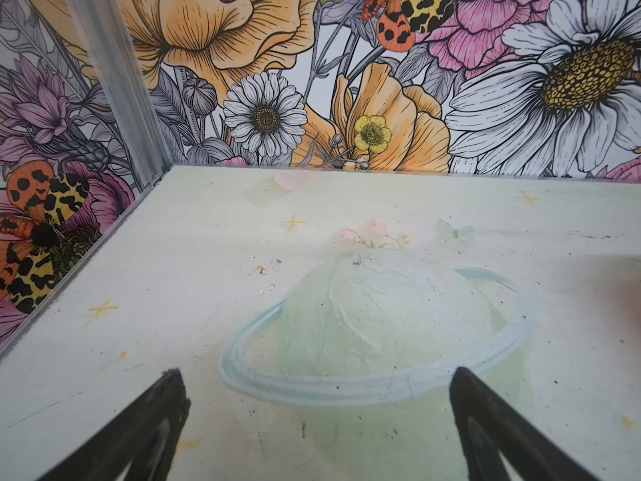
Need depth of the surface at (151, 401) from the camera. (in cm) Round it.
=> ~8 centimetres
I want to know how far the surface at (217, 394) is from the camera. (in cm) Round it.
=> ~20 centimetres
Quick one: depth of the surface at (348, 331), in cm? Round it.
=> ~23 centimetres
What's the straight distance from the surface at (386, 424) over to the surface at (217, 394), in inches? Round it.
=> ~5 inches
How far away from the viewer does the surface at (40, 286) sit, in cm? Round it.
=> ~30 centimetres
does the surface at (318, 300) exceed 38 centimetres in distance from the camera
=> No
